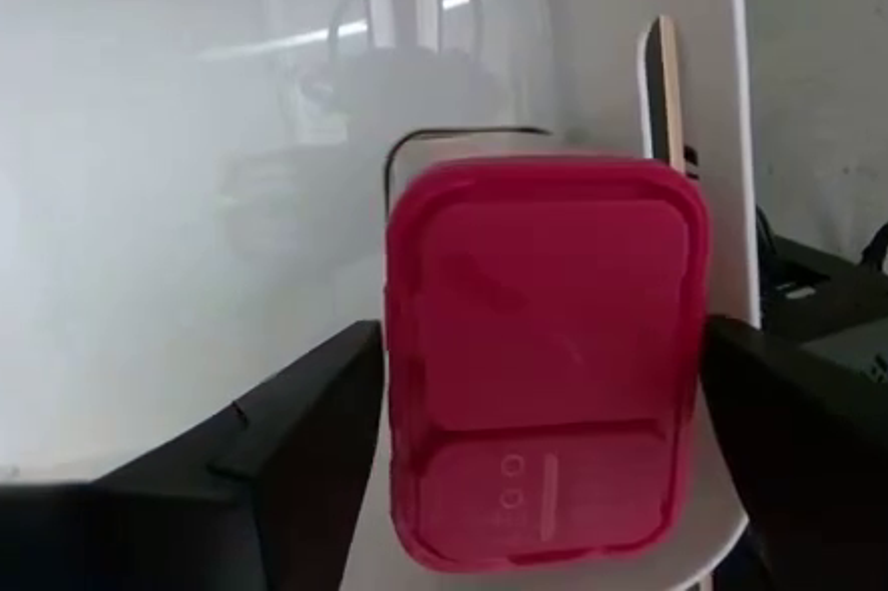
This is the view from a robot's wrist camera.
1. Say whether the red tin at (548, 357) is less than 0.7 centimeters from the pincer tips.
No
